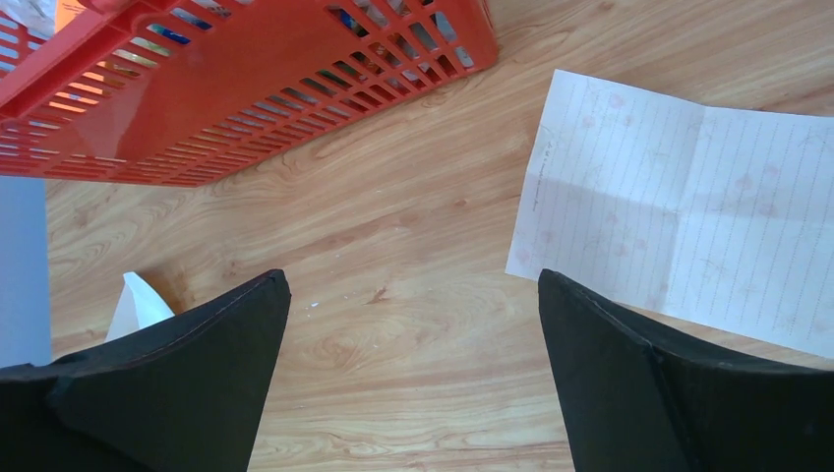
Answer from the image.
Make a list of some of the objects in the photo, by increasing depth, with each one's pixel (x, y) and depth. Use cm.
1. white paper piece: [723, 218], 26.8 cm
2. red plastic basket: [174, 92], 28.0 cm
3. white paper piece: [138, 307], 54.8 cm

